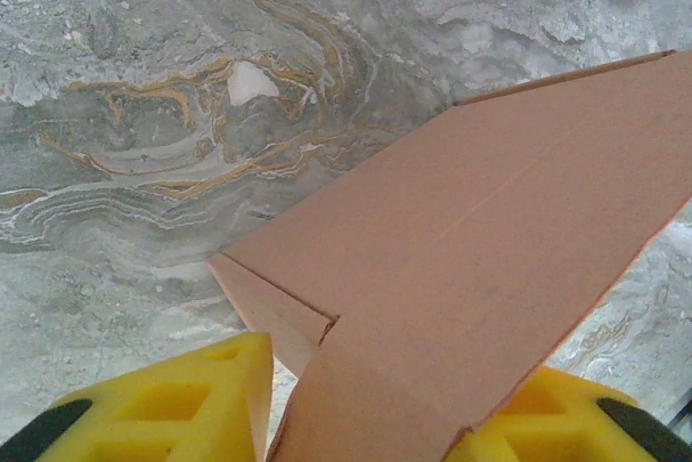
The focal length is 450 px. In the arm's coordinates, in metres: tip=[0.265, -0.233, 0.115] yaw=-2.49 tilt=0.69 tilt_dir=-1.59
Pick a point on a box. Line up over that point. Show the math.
Box: pixel (416, 285)
Spot straight below the gripper: (341, 357)
Offset right in the image ≈ 0.015 m
Offset up in the image ≈ 0.014 m
Image right, in the arm's axes = (cos(yaw), sin(yaw)) = (cos(-2.49), sin(-2.49)) = (-0.795, -0.606)
Image up, in the arm's axes = (-sin(yaw), cos(yaw)) = (0.606, -0.795)
Move = offset right × image right + offset up × image up = 0.015 × (-0.795, -0.606) + 0.014 × (0.606, -0.795) = (-0.003, -0.020) m
Target = tip + move = (0.265, -0.233) + (-0.003, -0.020) = (0.262, -0.253) m
Distance to move = √((-0.003)² + (-0.020)²) = 0.02022 m
Already lined up (within 0.02 m)? 0.02022 ≥ 0.02, so no
